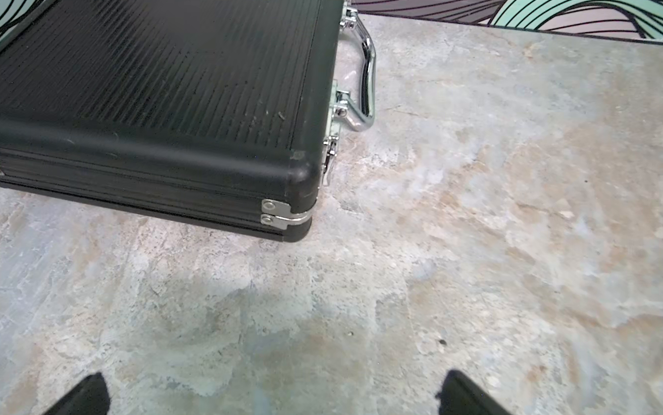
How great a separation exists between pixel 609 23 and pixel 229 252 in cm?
45.3

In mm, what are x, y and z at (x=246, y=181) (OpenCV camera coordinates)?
(-44, -12, 163)

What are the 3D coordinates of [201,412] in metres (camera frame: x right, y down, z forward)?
(-0.062, 0.091, 0.153)

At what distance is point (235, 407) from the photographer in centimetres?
15.7

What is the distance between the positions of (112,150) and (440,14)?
0.372 metres

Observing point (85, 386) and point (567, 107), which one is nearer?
point (85, 386)

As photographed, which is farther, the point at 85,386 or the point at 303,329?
the point at 303,329

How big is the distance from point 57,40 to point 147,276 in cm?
16.0

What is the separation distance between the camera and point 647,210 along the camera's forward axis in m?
0.257

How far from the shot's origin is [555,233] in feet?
0.776

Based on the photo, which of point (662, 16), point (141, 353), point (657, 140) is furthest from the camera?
point (662, 16)

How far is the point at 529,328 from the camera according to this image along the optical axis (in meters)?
0.202

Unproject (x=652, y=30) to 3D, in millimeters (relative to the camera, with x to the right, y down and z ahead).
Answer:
(326, -174, 407)

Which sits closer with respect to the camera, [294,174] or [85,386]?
[85,386]

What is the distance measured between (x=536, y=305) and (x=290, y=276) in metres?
0.136

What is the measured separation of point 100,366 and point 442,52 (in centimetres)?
35.4

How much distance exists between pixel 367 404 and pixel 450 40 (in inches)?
12.37

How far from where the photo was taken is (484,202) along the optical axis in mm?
243

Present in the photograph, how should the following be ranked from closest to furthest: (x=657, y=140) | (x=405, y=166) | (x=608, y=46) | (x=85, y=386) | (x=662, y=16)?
(x=85, y=386), (x=405, y=166), (x=657, y=140), (x=608, y=46), (x=662, y=16)

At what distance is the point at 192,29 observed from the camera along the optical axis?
0.686ft

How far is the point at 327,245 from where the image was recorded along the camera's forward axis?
0.208m

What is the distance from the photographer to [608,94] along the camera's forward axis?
322mm

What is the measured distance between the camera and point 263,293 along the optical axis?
18.6cm
